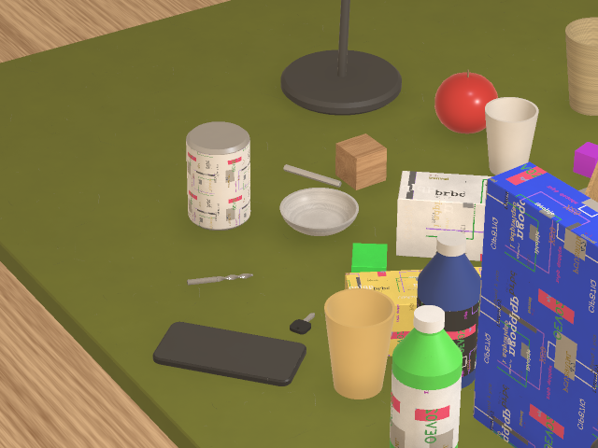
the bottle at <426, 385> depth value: 2.05 metres
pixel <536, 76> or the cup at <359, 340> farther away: Pixel <536, 76>
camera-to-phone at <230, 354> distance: 2.26 metres
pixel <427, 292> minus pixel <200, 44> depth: -0.73 metres
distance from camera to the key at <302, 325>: 2.32 metres
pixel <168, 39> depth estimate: 2.91 metres
